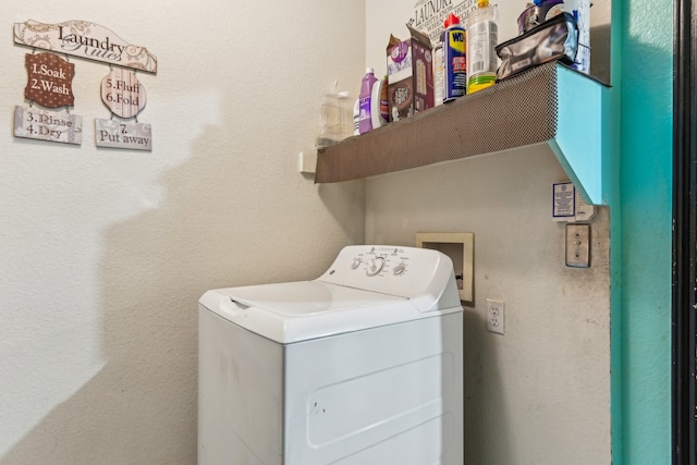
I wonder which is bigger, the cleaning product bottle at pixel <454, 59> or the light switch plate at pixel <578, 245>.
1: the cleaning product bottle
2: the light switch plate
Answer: 1
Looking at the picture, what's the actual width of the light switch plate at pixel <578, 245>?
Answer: 0.2 feet
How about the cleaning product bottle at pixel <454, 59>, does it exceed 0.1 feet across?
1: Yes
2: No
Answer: 1
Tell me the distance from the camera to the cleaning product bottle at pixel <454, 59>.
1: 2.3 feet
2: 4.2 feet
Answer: 2
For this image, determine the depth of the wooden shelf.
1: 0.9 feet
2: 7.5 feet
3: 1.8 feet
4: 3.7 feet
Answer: 4
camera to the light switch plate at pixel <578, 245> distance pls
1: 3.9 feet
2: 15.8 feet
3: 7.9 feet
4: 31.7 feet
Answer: 1
